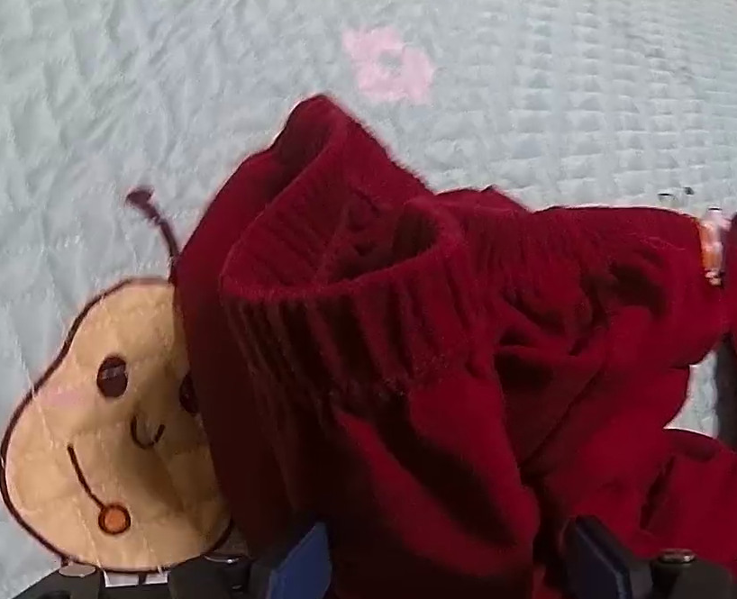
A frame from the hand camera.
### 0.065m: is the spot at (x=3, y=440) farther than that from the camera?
yes

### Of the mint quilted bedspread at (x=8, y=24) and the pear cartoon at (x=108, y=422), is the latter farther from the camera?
no

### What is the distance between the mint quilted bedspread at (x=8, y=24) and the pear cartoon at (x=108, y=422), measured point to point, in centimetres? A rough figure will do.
15cm

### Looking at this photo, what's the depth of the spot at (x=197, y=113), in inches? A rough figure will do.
9in

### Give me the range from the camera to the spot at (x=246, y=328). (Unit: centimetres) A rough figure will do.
14cm

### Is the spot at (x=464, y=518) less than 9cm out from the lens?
no

